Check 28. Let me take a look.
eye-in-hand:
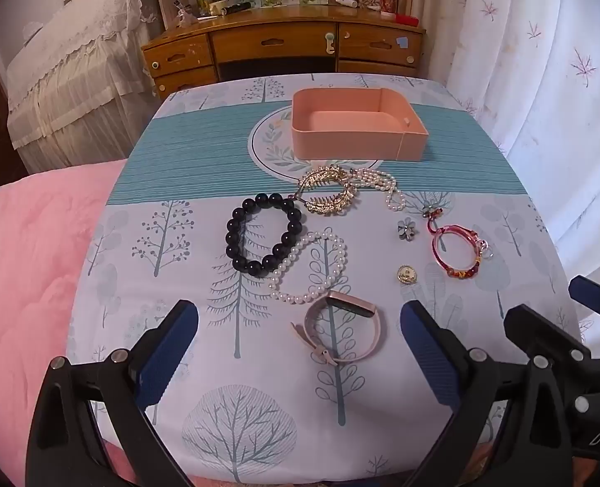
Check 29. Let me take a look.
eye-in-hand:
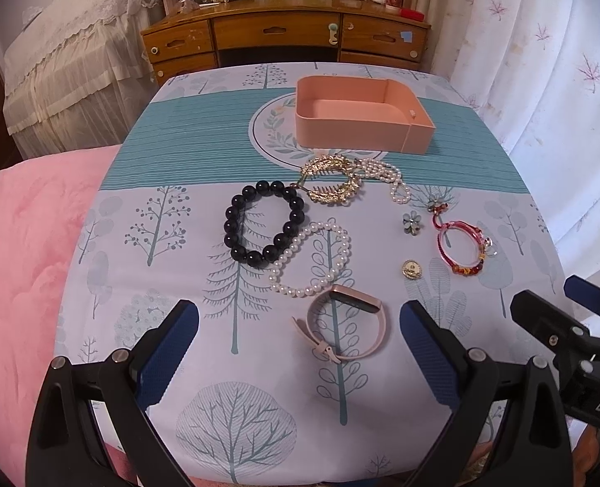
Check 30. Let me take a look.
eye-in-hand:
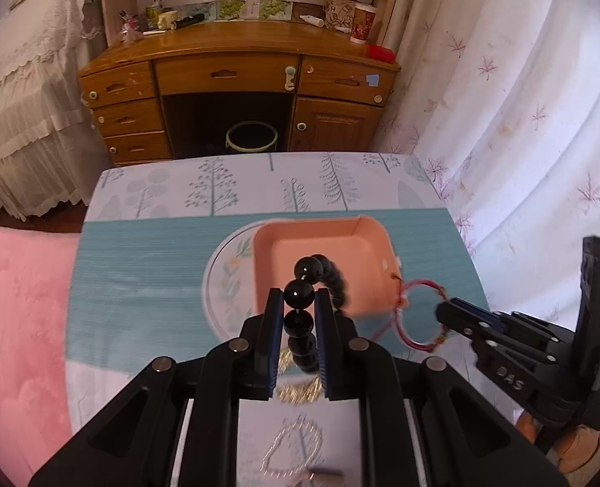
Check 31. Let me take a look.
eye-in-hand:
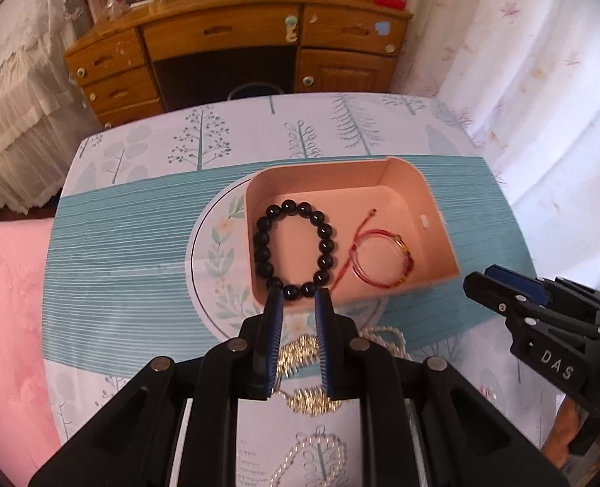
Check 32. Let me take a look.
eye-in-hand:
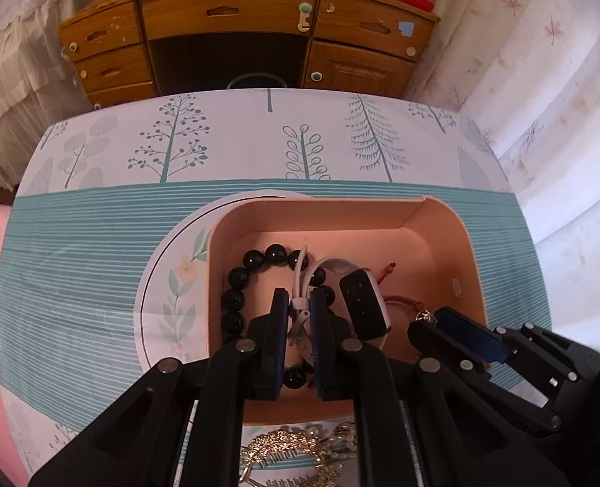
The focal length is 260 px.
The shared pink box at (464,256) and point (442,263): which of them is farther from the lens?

point (442,263)

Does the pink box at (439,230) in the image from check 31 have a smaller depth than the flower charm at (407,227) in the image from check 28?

yes

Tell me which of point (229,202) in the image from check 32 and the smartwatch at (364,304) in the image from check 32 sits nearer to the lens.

the smartwatch at (364,304) in the image from check 32

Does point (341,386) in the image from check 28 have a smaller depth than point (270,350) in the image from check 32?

no

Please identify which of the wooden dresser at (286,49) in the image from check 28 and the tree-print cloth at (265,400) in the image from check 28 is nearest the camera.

the tree-print cloth

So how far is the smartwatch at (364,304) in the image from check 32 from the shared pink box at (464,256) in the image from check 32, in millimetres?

90 mm

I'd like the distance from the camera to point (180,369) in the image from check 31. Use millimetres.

72 mm

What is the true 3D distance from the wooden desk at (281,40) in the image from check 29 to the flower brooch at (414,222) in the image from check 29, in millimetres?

925 mm

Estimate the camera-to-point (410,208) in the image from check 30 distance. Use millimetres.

430 mm

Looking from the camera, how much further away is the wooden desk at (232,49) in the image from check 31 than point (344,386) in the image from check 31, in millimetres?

537 mm

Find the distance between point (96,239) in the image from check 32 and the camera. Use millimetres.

171 mm

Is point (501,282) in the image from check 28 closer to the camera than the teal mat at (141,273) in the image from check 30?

yes

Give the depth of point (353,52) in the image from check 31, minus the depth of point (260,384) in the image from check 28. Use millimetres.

452 mm

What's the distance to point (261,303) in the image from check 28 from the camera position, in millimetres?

233 mm

